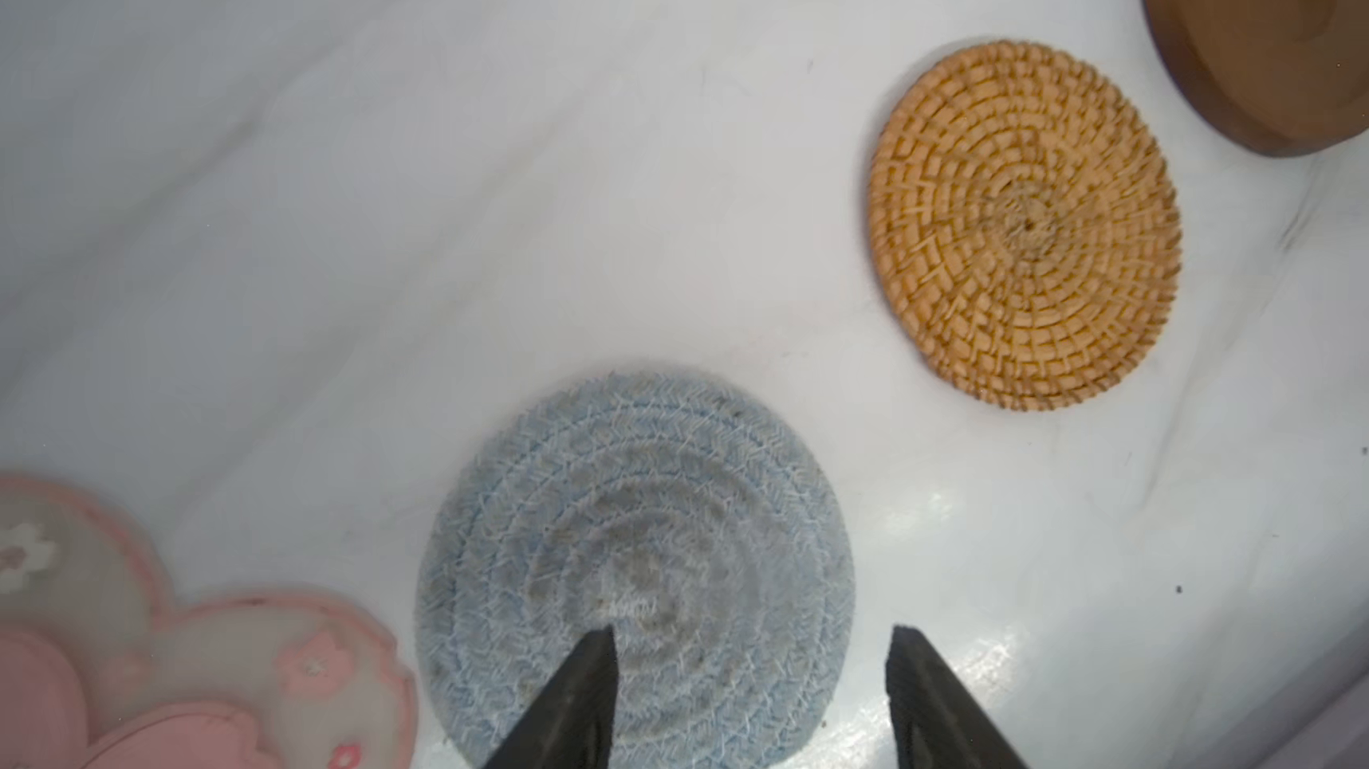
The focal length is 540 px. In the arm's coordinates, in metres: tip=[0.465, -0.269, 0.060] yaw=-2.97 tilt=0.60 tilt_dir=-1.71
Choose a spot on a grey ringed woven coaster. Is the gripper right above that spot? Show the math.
Grey ringed woven coaster: at (635, 547)
Where the gripper would land: (720, 583)
Offset right in the image ≈ -0.021 m
Offset up in the image ≈ 0.010 m
Image right, in the arm's axes = (cos(yaw), sin(yaw)) = (cos(-2.97), sin(-2.97)) = (-0.985, -0.171)
Image up, in the arm's axes = (-sin(yaw), cos(yaw)) = (0.171, -0.985)
Move = offset right × image right + offset up × image up = -0.021 × (-0.985, -0.171) + 0.010 × (0.171, -0.985) = (0.022, -0.006) m
Goal = tip + move = (0.465, -0.269) + (0.022, -0.006) = (0.487, -0.275) m
Distance to move = √(0.022² + (-0.006)²) = 0.023 m
Lined up (within 0.02 m)? 0.023 ≥ 0.02, so no
